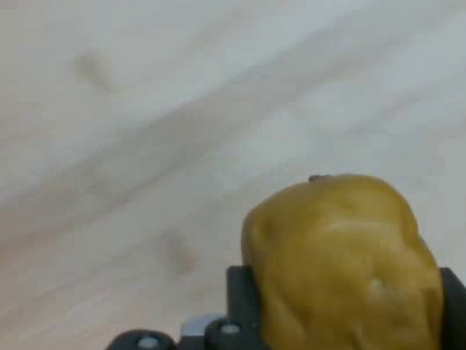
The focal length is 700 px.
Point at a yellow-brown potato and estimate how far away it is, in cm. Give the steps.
Pixel: (347, 275)
Edges: (261, 321), (440, 277)
Size in the image = sqrt((440 - 261)**2 + (321 - 277)**2) = 184 px
Real size ~ 4.2 cm
Depth = focal length * real size / size in the image = 700 * 4.2 / 184 = 16.0 cm
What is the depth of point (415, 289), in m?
0.158
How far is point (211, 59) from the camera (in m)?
0.337
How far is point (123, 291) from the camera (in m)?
0.315
